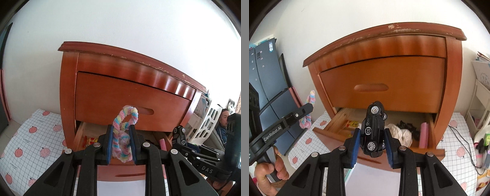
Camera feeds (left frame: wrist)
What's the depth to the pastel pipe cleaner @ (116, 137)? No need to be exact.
Maybe 0.11 m.
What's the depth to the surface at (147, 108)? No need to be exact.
Maybe 0.25 m.
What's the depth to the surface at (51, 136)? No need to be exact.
Maybe 0.45 m.
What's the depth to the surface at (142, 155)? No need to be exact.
Maybe 0.07 m.
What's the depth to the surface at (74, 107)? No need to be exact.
Maybe 0.23 m.
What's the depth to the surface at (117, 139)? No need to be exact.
Maybe 0.11 m.
